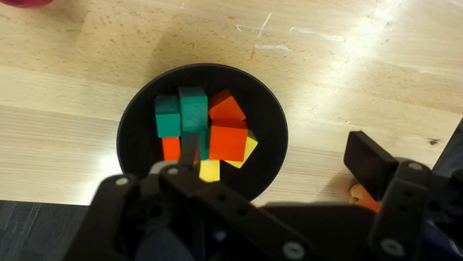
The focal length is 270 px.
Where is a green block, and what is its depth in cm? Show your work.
Position in the image: (193, 97)
Edge pixels: (180, 109), (207, 107)
Size in the image = sqrt((207 - 180)**2 + (109 - 107)**2) = 27 px
Physical size ~ 2.6 cm
Depth = focal length * physical size / size in the image = 270 * 2.6 / 27 = 26.0 cm
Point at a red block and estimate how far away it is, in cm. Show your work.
Position in the image: (229, 129)
Edge pixels: (226, 159), (229, 119)
Size in the image = sqrt((229 - 226)**2 + (159 - 119)**2) = 40 px
Physical size ~ 4.3 cm
Depth = focal length * physical size / size in the image = 270 * 4.3 / 40 = 29.0 cm
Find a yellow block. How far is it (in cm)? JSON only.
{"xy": [209, 170], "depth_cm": 29.9}
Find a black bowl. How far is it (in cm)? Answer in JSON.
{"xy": [248, 179], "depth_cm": 30.9}
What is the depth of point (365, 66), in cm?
32.8
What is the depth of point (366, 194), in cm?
38.1
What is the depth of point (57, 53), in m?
0.28
